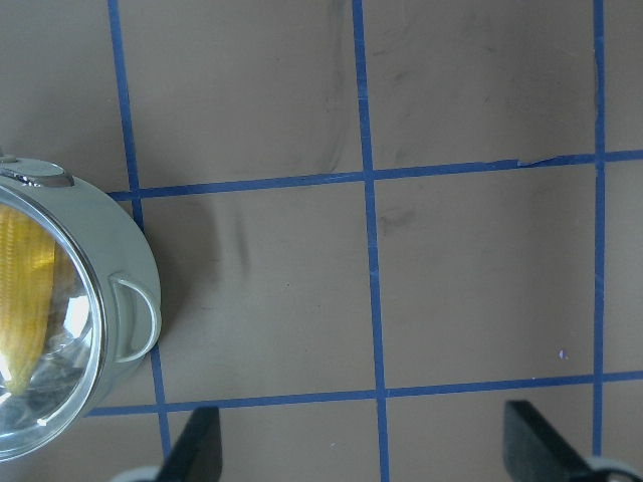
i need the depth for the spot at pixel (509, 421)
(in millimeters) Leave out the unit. 139
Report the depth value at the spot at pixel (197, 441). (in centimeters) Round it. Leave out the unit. 12
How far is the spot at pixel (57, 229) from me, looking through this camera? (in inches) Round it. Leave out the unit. 14
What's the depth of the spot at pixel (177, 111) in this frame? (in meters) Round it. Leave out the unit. 0.47
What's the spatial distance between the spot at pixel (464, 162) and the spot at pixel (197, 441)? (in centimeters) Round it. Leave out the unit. 42
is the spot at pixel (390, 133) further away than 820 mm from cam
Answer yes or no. No.
